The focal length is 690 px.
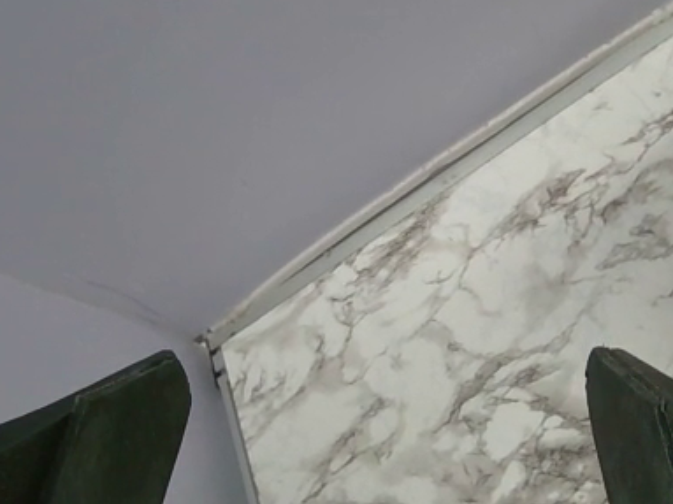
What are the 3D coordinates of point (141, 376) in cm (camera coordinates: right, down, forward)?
(-3.5, 2.3, 12.8)

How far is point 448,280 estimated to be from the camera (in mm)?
661

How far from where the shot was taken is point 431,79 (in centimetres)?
64.8

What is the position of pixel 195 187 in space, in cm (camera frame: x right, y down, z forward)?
(-13.0, -6.1, 67.2)

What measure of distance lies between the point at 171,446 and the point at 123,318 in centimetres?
66.4

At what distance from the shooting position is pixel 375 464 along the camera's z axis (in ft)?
2.07

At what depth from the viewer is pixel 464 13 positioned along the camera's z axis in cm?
60.0

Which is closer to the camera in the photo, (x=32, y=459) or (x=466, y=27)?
(x=32, y=459)

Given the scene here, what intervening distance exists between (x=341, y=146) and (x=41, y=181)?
0.876ft

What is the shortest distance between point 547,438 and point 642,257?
0.566 ft

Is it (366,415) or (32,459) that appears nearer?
(32,459)

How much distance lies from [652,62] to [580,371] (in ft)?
0.99

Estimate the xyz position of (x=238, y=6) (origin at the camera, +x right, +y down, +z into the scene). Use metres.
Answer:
(-0.073, -0.187, 0.541)

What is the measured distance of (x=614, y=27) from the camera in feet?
2.15

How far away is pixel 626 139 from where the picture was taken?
1.992 ft

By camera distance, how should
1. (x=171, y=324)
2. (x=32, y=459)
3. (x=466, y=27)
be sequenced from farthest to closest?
(x=171, y=324) → (x=466, y=27) → (x=32, y=459)

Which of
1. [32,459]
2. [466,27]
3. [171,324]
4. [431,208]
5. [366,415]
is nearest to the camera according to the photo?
[32,459]

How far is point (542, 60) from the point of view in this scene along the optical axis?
664 millimetres

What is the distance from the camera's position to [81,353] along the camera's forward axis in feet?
2.27

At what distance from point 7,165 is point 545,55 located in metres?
0.49

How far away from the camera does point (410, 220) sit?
716 mm

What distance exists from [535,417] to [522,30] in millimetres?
352

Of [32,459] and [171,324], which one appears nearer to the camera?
[32,459]
